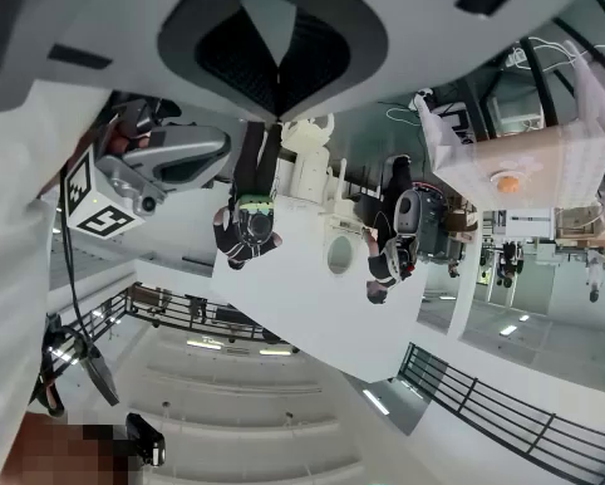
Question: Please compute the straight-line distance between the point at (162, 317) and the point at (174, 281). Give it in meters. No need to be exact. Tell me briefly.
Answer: Best guess: 1.3m.

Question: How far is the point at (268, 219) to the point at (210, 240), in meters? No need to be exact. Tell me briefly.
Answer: Approximately 3.5m.

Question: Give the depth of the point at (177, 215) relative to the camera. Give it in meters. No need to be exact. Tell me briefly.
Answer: The camera is 4.1m from the point at (177, 215).

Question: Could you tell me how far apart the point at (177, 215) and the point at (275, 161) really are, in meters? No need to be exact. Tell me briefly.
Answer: About 3.7m, straight-line.

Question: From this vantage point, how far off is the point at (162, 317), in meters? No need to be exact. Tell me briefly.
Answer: 3.8m.

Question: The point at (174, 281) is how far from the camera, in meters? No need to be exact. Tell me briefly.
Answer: Depth: 3.5m.

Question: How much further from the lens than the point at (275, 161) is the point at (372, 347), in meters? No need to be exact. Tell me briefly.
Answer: Just about 1.6m.

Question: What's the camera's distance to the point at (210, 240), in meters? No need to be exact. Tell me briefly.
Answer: I'd say 4.4m.

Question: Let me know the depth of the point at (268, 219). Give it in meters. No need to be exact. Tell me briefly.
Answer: 1.6m or so.

